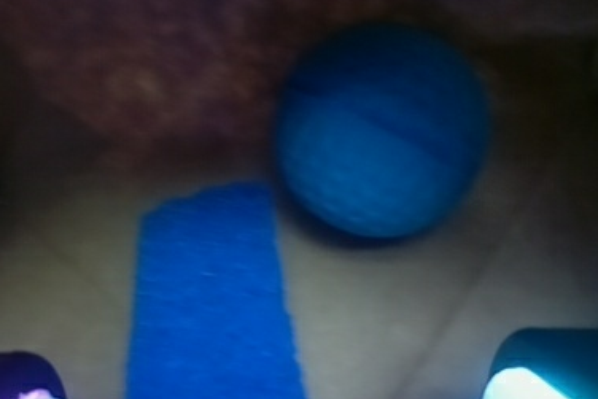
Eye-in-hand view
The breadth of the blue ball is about 38 mm.
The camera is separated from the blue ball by 88 mm.
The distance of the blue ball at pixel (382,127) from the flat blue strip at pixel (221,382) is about 49 mm.
